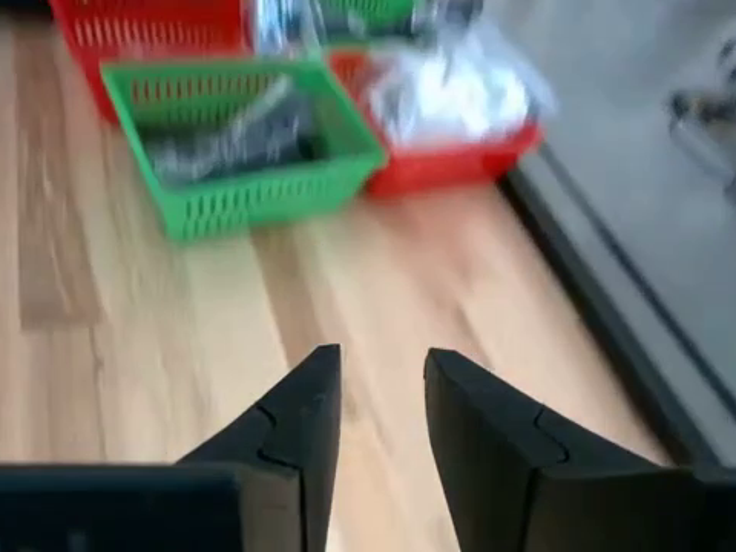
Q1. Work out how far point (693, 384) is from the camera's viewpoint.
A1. It's roughly 1673 millimeters from the lens.

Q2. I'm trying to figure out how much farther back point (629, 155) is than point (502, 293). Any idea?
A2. Around 2098 millimeters deeper.

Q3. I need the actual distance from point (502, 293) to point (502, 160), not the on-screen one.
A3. Approximately 112 millimeters.

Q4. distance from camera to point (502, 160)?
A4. That's 407 millimeters.

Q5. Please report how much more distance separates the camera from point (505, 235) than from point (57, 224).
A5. Depth difference is 130 millimeters.

